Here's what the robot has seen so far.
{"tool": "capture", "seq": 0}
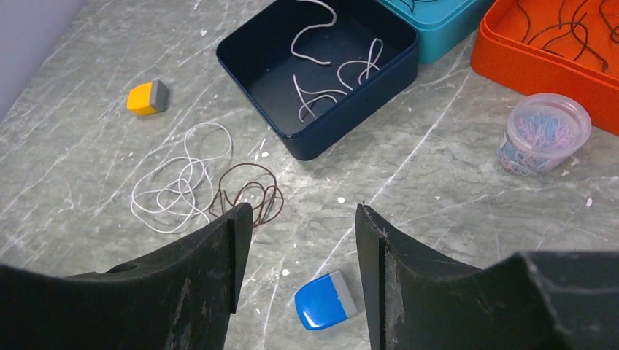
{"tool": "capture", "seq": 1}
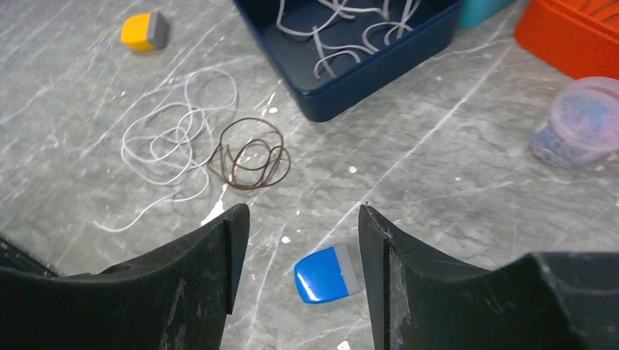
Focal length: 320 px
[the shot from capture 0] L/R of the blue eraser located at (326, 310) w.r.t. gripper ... right
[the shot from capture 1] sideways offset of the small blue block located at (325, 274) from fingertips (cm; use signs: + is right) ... +1.5
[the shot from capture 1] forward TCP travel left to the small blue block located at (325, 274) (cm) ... 2.6
